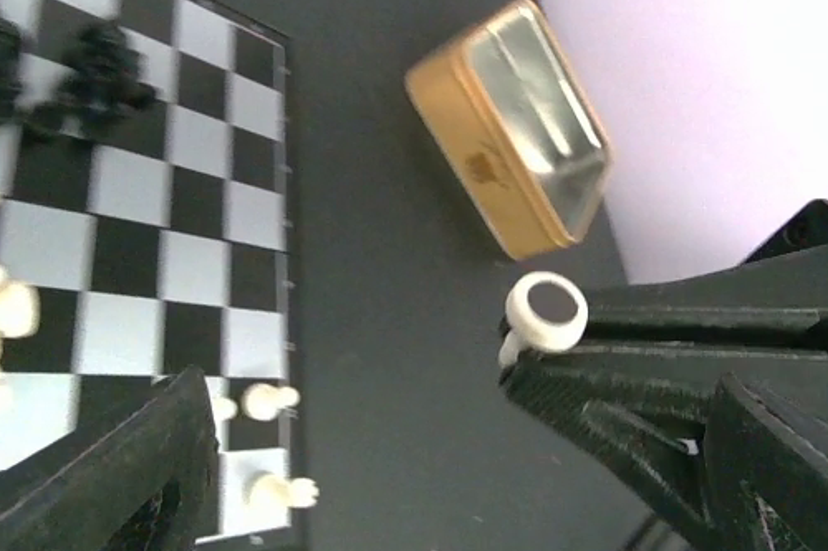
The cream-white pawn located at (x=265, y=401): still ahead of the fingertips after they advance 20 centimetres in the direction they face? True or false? False
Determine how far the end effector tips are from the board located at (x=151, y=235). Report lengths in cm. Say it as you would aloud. Twenty-three centimetres
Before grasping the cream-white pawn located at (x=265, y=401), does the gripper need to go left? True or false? True
